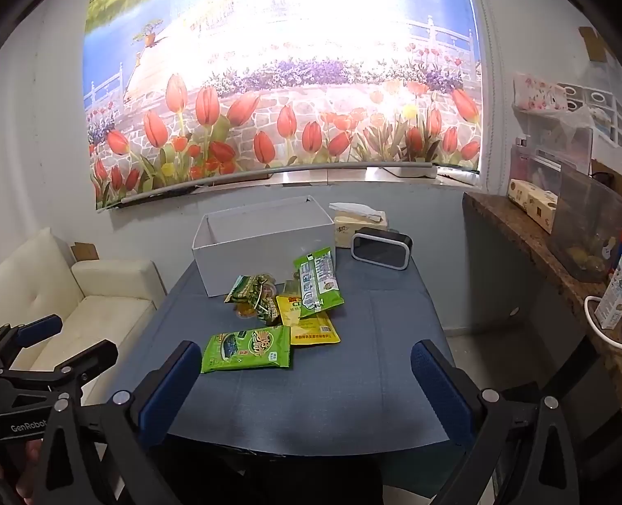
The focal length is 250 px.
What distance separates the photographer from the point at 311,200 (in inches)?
25.97

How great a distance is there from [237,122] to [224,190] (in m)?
0.238

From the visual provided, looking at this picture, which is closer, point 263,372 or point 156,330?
point 263,372

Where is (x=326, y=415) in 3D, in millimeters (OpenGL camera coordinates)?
(21, -210, -277)

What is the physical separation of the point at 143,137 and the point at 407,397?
971 millimetres

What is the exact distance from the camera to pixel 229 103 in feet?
2.040

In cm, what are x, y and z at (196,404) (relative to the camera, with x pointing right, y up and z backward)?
(-16.6, -21.7, -28.9)

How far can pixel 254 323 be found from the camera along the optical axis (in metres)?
0.436

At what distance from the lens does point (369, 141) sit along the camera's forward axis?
70.0 cm

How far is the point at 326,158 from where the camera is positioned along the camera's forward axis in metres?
0.729

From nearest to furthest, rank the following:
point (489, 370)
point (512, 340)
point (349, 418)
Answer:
point (349, 418) → point (489, 370) → point (512, 340)

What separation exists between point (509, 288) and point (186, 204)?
4.649 ft

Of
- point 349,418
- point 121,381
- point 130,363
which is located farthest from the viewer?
point 130,363

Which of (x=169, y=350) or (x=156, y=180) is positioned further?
(x=156, y=180)

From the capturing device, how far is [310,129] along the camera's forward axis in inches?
26.65

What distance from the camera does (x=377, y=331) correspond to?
1.310 feet

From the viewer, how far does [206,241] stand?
1.896ft

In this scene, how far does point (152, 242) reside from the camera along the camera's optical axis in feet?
2.944

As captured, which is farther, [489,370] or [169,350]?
[489,370]

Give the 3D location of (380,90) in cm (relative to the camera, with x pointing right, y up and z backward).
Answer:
(20.5, 47.9, -60.8)

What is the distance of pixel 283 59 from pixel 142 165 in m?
0.574

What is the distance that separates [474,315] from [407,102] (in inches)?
37.89

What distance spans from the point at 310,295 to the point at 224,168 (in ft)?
1.720
